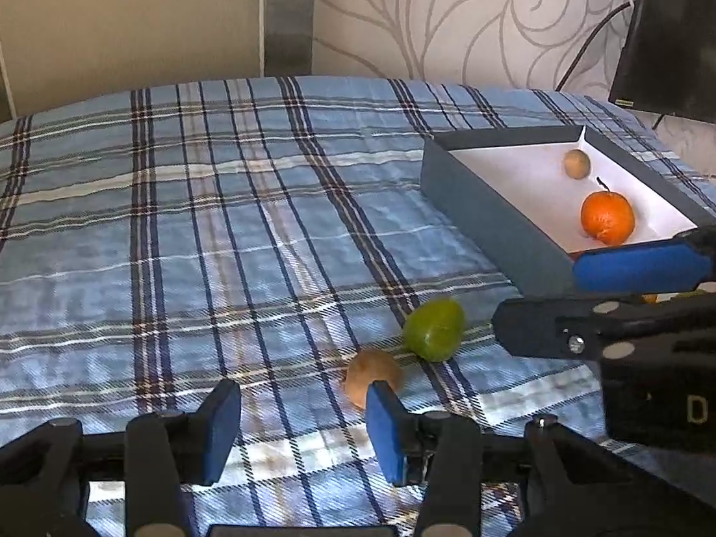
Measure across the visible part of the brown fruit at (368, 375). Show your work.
True span ≈ 2.4 cm
Endpoints: (343, 389), (395, 361)
Apparent span = √((395 - 343)² + (389 - 361)²) = 59 px
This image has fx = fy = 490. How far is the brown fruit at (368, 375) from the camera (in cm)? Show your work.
Depth = focal length × true span / apparent span = 490 × 2.4 / 59 = 19.9 cm
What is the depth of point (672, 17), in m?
0.471
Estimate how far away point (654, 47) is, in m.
0.506
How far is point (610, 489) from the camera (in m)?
0.063
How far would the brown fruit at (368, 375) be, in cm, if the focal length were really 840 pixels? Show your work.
Depth = focal length × true span / apparent span = 840 × 2.4 / 59 = 34.2 cm
